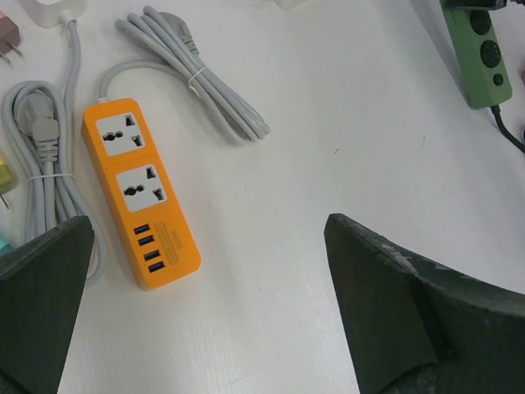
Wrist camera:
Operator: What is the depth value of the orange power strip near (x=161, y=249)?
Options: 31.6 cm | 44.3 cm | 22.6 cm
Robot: 31.6 cm
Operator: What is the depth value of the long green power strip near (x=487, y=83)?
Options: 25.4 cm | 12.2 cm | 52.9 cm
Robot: 52.9 cm
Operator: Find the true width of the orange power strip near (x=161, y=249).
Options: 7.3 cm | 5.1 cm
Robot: 5.1 cm
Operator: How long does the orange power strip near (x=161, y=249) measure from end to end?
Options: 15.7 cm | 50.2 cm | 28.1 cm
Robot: 15.7 cm
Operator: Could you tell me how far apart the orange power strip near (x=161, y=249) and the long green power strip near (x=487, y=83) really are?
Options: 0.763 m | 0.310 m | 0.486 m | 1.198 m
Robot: 0.486 m
